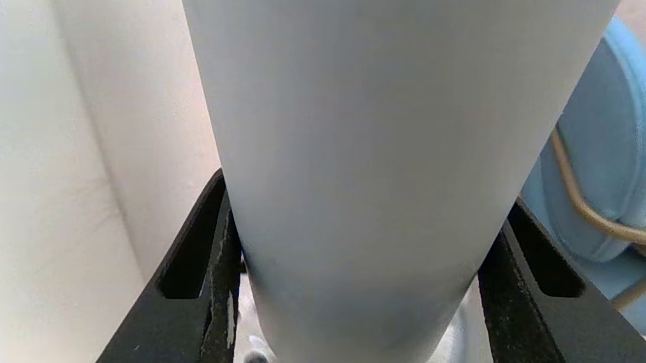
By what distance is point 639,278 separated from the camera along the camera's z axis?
0.645m

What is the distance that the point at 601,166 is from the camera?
0.589 meters

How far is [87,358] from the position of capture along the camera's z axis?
0.152 meters

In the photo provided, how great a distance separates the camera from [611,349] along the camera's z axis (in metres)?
0.067

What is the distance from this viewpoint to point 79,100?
0.351ft

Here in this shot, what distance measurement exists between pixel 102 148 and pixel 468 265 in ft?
0.335

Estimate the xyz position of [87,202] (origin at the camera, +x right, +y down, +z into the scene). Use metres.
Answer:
(-0.070, 0.006, 0.121)

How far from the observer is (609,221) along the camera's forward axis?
58.5 centimetres

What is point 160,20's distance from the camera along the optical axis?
12.3cm

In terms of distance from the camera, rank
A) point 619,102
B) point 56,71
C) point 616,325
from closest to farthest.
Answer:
point 616,325 → point 56,71 → point 619,102

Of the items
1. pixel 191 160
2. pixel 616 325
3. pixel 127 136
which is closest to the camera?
pixel 616 325

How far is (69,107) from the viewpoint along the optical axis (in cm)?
10.6

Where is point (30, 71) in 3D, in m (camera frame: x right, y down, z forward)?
(-0.069, -0.026, 0.096)

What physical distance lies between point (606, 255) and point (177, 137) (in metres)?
0.708

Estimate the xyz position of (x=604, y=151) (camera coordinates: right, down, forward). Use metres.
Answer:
(0.390, -0.041, 0.580)

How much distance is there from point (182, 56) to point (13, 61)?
0.051 m

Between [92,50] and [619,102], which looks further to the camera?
[619,102]

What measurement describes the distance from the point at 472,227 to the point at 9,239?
0.121 m

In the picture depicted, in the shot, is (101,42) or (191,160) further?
(191,160)

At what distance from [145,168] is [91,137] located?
0.079ft

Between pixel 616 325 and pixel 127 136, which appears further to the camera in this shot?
pixel 127 136

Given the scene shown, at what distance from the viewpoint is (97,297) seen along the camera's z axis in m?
0.141
